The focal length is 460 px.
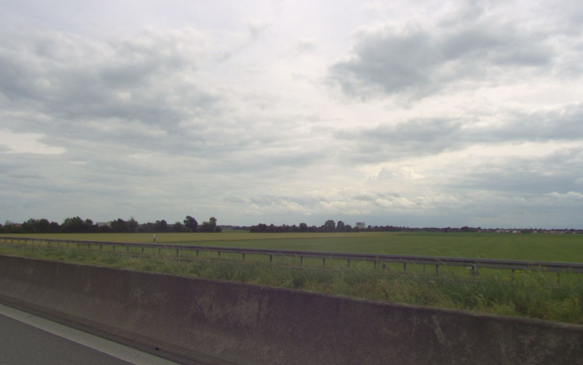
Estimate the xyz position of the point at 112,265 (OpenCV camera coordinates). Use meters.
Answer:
(-2.93, 1.34, 7.37)

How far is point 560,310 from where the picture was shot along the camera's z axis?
11.4ft

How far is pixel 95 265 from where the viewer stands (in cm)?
794

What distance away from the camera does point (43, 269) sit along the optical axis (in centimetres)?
804

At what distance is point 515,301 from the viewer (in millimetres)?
3822

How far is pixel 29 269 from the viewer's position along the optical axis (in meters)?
8.50

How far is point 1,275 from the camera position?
372 inches

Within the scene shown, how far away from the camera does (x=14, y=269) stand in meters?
8.97

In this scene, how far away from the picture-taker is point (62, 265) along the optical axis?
7541 mm

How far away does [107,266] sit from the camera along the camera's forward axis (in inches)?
307

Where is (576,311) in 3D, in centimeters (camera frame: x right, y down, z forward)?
(208, 92, 335)

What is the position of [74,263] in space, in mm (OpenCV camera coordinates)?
(-4024, 1480, 8336)
